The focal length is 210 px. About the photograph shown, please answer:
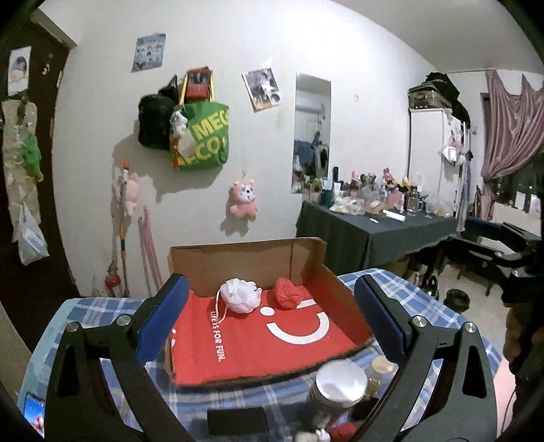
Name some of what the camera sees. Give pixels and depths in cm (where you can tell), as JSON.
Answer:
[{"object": "red yarn pom-pom", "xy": [288, 293], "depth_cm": 44.4}, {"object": "white mesh puff", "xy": [238, 295]}, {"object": "shallow cardboard box", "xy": [307, 253], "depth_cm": 51.7}]

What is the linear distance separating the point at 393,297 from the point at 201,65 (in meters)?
1.486

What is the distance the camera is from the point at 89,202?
0.991 metres

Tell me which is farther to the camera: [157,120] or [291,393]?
[157,120]

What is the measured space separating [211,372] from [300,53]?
5.680 ft

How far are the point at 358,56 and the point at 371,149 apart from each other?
2.834ft

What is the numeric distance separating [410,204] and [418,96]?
1208mm

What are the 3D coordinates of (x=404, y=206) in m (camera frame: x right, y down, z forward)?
(1.033, -0.078, 1.384)

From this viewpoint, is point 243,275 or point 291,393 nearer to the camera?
point 291,393

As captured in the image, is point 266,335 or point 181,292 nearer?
point 181,292

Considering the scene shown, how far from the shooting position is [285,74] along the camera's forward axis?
1.192 meters

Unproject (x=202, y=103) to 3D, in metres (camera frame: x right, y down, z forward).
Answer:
(-0.358, -0.604, 0.960)

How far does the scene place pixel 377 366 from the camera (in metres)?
0.209

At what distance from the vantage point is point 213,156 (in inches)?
42.53

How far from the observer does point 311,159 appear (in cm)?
142.4

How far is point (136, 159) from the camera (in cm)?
104.6

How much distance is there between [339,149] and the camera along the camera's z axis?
1.477 metres

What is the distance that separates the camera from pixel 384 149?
5.334ft
